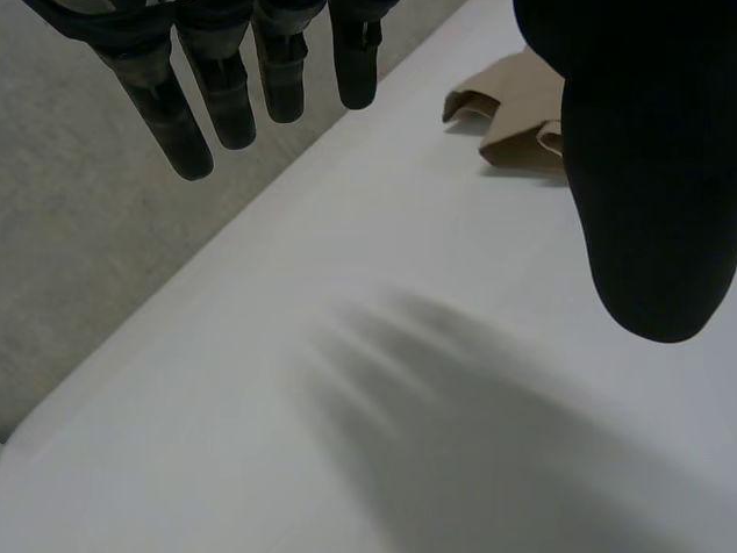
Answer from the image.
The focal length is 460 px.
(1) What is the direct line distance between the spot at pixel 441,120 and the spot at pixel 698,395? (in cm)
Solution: 36.9
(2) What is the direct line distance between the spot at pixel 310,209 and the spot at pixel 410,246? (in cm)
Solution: 21.0
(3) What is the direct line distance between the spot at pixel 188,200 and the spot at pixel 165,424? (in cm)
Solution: 39.9
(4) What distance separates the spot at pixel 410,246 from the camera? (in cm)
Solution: 32.4
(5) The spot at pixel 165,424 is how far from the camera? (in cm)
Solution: 35.0
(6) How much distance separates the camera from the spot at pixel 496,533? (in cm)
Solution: 15.9
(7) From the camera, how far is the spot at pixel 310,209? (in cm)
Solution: 50.5
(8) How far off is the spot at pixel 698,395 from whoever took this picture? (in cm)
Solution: 15.6
